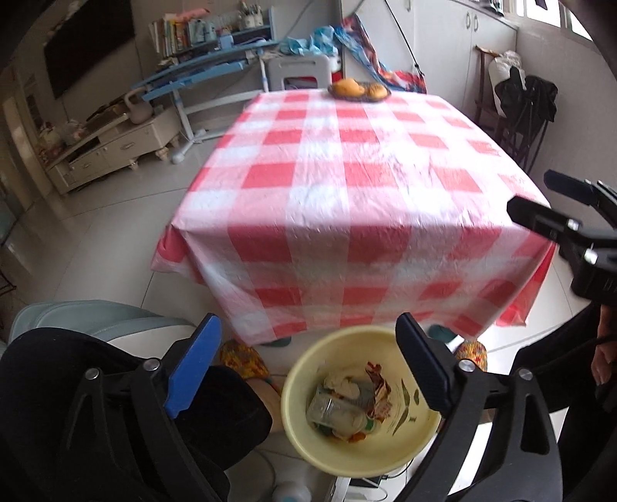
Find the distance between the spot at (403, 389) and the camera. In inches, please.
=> Maybe 14.1 in.
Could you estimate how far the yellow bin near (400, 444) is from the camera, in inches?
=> Approximately 11.4 in.
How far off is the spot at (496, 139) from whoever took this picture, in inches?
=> The depth is 38.3 in.
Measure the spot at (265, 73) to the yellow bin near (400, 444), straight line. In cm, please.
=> I get 161.8 cm.
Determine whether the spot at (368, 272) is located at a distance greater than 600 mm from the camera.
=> no
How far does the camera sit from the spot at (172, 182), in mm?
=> The camera is 1112 mm from the spot at (172, 182).
